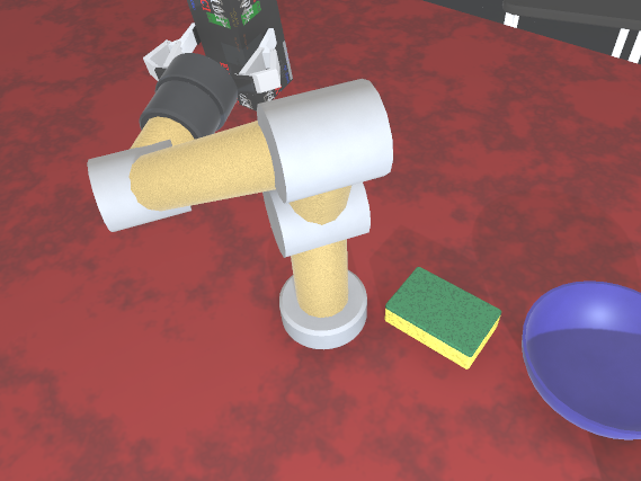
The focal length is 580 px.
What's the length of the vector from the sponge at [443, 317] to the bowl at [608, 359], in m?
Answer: Just about 0.177 m.
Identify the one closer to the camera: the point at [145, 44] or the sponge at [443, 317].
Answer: Going with the sponge at [443, 317].
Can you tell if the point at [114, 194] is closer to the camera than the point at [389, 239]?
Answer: yes
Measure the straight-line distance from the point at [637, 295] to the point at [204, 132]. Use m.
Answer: The distance is about 0.478 m.
